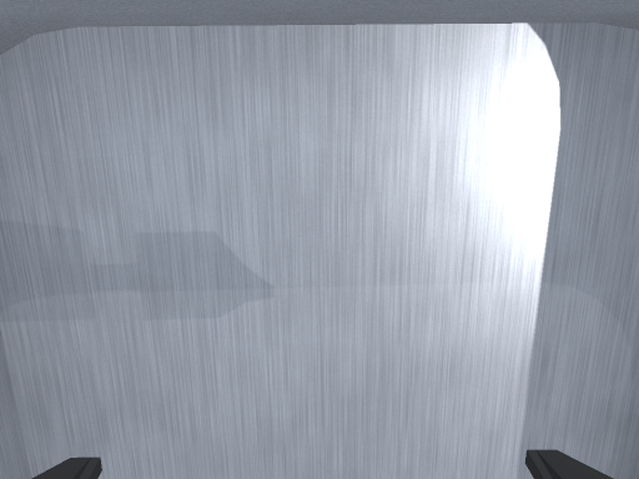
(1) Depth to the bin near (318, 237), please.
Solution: 19.1 centimeters.
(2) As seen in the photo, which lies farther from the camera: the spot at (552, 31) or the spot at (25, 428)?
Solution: The spot at (25, 428).
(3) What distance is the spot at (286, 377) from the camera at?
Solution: 20.8 centimeters.
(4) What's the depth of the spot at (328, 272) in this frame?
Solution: 19.5 centimeters.
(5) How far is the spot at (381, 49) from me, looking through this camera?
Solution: 17.3 centimeters.
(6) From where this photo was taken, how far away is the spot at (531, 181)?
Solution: 18.9 centimeters.
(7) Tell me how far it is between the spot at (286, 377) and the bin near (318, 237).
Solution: 6.0 centimeters.
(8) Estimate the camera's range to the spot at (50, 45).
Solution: 16.8 centimeters.
